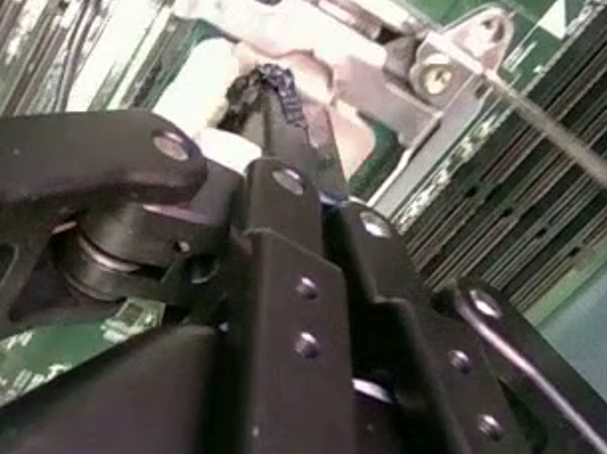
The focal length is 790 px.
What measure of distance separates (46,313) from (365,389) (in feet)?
0.142

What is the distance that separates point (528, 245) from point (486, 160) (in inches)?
1.00

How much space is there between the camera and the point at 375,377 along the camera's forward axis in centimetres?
10.5

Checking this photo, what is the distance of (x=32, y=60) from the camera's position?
15.6cm

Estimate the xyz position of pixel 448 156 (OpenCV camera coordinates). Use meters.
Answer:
(0.032, -0.016, 0.178)

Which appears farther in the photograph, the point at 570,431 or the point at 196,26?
the point at 196,26

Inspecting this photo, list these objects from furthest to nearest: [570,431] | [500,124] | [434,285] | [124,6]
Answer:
1. [434,285]
2. [500,124]
3. [124,6]
4. [570,431]

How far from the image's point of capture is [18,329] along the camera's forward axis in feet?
0.333

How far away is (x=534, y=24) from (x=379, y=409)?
0.098 m

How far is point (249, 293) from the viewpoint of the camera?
9.2 centimetres

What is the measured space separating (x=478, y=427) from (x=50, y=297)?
0.190 ft

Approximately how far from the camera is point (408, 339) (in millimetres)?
102

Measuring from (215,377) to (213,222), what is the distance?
0.114ft

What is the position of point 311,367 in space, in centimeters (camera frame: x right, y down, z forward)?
(0.1, 1.5, 8.4)

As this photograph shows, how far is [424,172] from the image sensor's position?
17.8 centimetres

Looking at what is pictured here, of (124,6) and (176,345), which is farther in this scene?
(124,6)

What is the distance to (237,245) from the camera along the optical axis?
0.106 meters

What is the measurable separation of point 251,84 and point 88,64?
0.034 m

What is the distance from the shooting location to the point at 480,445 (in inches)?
3.41

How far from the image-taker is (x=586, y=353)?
193 mm

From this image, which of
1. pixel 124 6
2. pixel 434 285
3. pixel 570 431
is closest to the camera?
pixel 570 431

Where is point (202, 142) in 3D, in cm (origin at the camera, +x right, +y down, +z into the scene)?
(-1.8, -1.5, 13.9)

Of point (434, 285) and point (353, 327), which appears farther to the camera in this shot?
point (434, 285)
